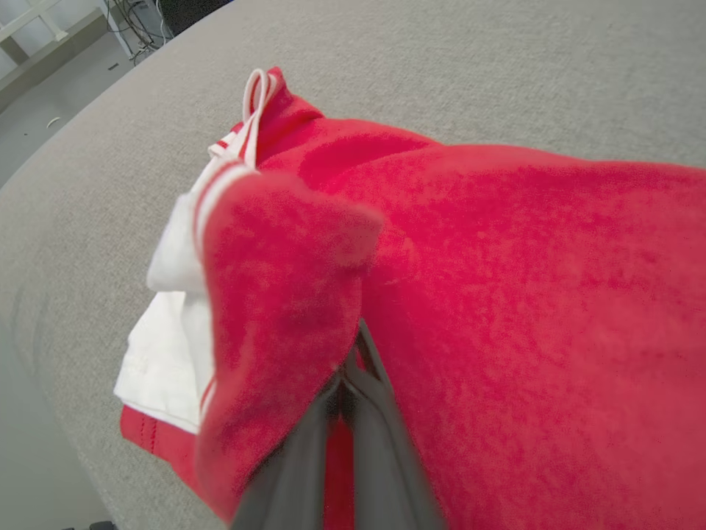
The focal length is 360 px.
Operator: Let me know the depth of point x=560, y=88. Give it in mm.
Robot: 176 mm
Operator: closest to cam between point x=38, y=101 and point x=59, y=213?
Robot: point x=59, y=213
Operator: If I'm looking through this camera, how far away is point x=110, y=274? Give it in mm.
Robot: 209 mm
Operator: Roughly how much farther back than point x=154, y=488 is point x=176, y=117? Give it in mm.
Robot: 165 mm
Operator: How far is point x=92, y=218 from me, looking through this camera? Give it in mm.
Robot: 253 mm
